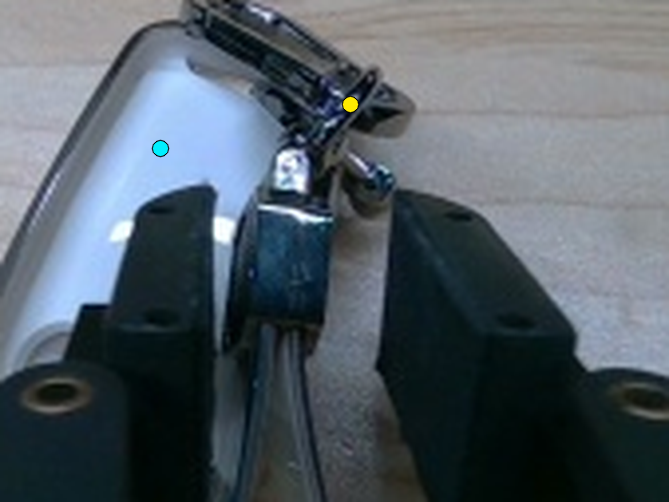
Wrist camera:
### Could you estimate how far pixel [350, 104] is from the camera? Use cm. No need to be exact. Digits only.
11

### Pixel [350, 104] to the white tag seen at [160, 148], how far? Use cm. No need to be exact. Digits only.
3

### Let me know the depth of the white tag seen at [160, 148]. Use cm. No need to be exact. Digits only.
11

